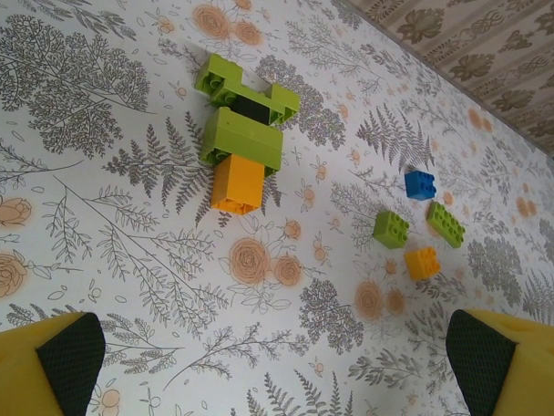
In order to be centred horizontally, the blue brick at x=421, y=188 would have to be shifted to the left.
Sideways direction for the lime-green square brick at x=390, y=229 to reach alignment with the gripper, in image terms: left.
